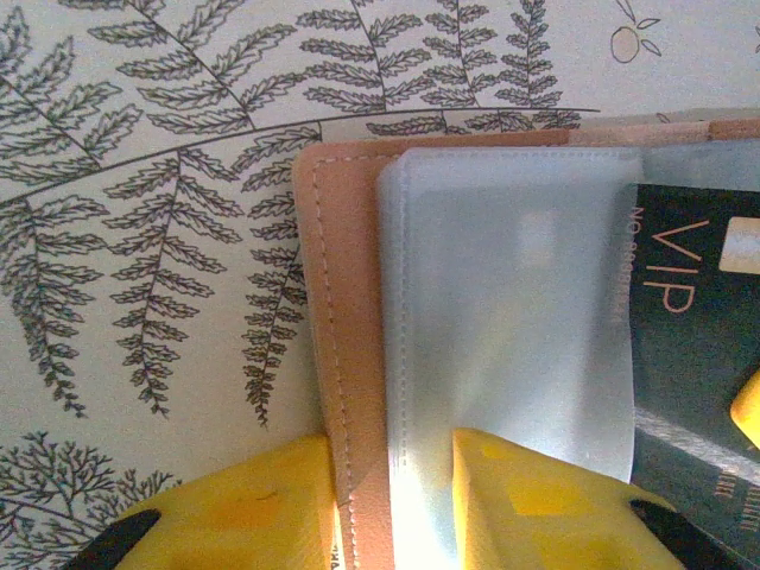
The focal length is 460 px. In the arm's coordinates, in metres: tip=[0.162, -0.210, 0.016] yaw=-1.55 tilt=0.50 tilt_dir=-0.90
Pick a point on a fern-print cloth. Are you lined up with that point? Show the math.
Fern-print cloth: at (157, 118)
Going straight down, the gripper lands at: (392, 455)
Offset right in the image: about -0.039 m
Offset up in the image: about 0.065 m
Image right, in the arm's axes = (cos(yaw), sin(yaw)) = (cos(-1.55), sin(-1.55)) = (0.021, -1.000)
Image up, in the arm's axes = (-sin(yaw), cos(yaw)) = (1.000, 0.021)
Move = offset right * image right + offset up * image up = -0.039 * (0.021, -1.000) + 0.065 * (1.000, 0.021) = (0.064, 0.040) m
Target = tip + move = (0.162, -0.210) + (0.064, 0.040) = (0.226, -0.170) m
Distance to move = sqrt(0.064^2 + 0.040^2) = 0.075 m
Lined up (within 0.02 m)? 0.075 >= 0.02, so no
